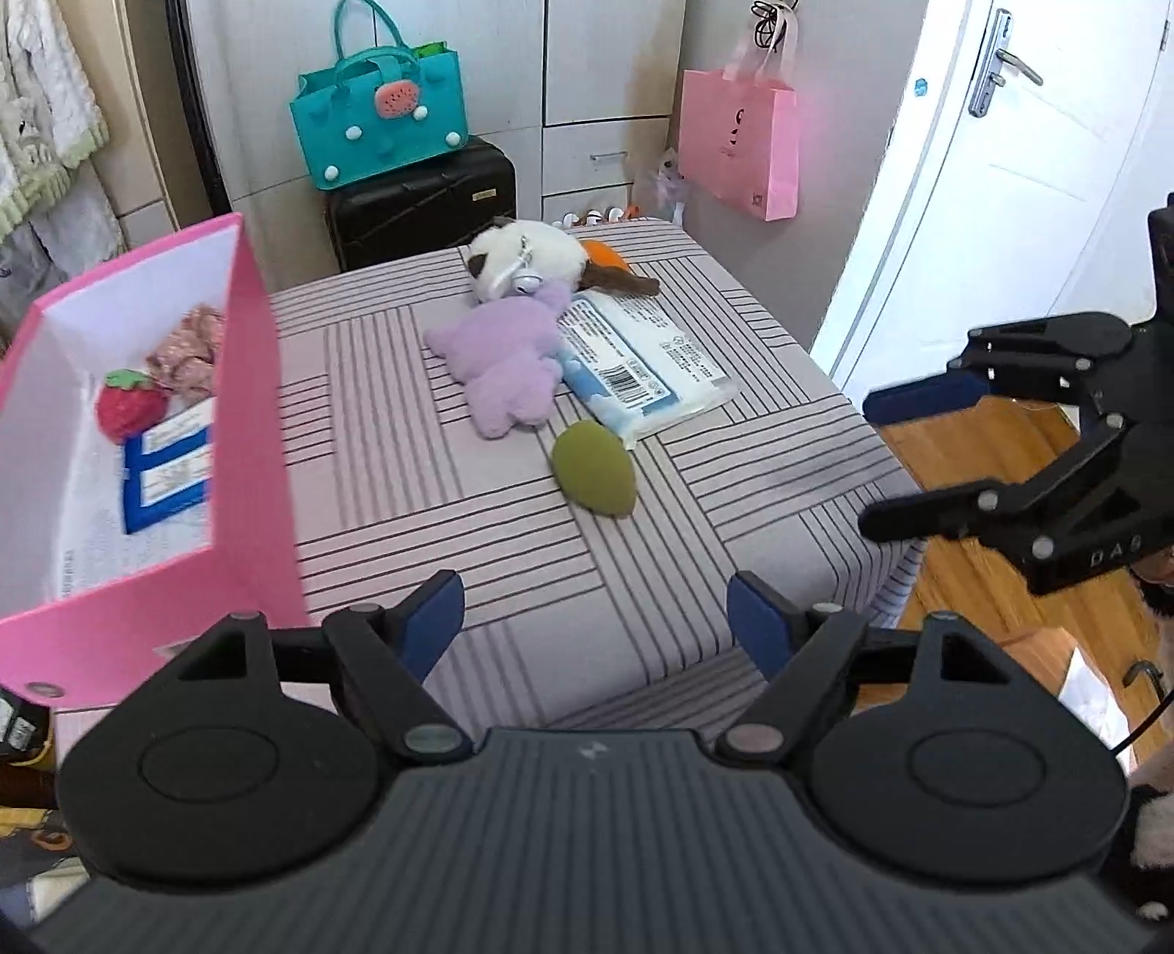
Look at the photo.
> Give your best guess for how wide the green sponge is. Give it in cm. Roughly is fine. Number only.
4
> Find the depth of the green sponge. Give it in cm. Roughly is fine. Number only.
30
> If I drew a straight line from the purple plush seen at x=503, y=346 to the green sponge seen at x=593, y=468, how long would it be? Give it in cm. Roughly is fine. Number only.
11
